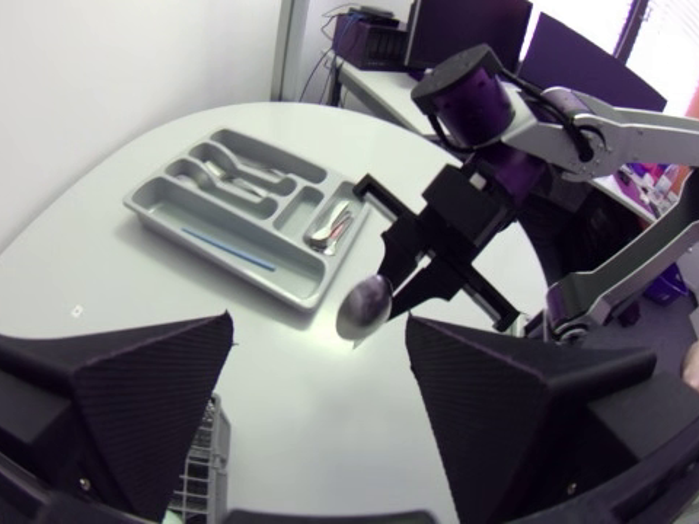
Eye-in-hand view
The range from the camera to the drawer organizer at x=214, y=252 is 16.8 in.
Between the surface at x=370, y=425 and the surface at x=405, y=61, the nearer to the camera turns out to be the surface at x=370, y=425.
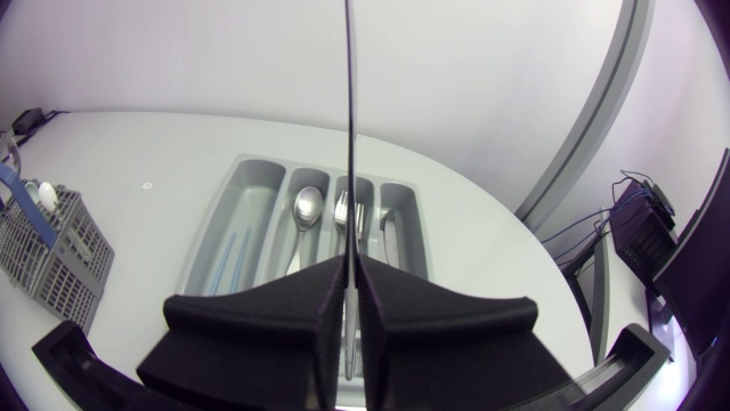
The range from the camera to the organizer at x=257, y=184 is 15.5 in.
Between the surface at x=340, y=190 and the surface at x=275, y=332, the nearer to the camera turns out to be the surface at x=275, y=332.
